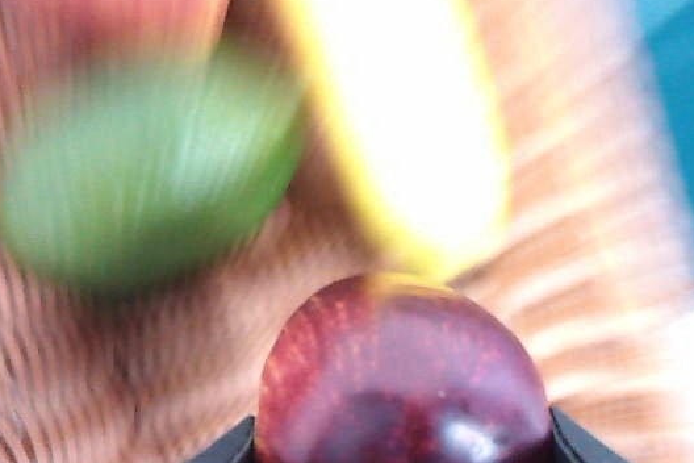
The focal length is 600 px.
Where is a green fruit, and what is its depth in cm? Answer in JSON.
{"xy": [139, 174], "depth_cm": 14.9}
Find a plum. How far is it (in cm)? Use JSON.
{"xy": [405, 429], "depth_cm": 9.4}
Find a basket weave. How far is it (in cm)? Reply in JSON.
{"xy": [92, 391], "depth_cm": 18.5}
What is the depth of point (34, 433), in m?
0.167
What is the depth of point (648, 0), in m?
0.237
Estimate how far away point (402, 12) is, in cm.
16.8
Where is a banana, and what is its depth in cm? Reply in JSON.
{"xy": [388, 113], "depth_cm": 17.1}
